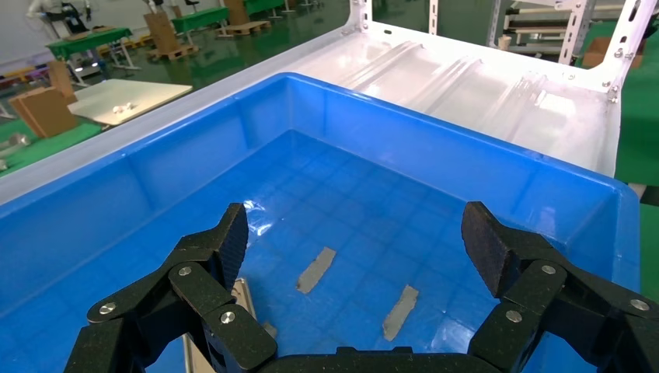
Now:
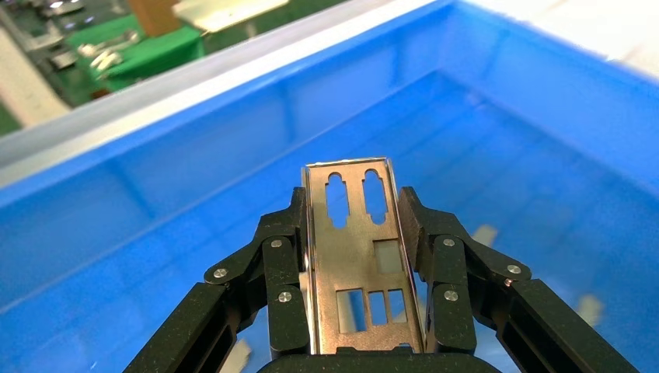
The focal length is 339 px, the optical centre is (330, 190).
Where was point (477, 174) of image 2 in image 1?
[323, 206]
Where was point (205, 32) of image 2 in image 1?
[107, 126]
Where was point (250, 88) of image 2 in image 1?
[100, 166]
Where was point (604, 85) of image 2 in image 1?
[399, 122]
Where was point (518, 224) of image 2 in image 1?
[356, 238]
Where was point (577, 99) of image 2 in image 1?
[388, 134]
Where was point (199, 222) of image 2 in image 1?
[61, 297]
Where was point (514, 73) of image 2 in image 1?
[343, 123]
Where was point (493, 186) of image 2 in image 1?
[336, 212]
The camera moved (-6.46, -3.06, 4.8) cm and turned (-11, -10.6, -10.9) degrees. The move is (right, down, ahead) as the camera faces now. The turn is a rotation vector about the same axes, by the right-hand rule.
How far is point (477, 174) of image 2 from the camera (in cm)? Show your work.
Same point in image 1: (323, 206)
Lens distortion: small
With the camera's turn undone = (323, 206) rotated by (11, 10.6, 10.9) degrees = (390, 145)
Disparity in x = 390 - 477 = -87 px
Pixels from centre = 390 - 330 = 60 px
Depth = (focal length * move right - pixels from centre * move ahead) / disparity = (339 * (-6.46) - 60 * 4.8) / (-87) = (-2189.94 - 288) / (-87) = -2477.94 / (-87) = 28.5 cm
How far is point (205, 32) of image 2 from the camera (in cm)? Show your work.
Same point in image 1: (107, 126)
Lens distortion: small
With the camera's turn undone = (107, 126) rotated by (11, 10.6, 10.9) degrees = (198, 30)
Disparity in x = 198 - 205 = -7 px, too small to triangulate
Depth by eye ~ 167.9 cm
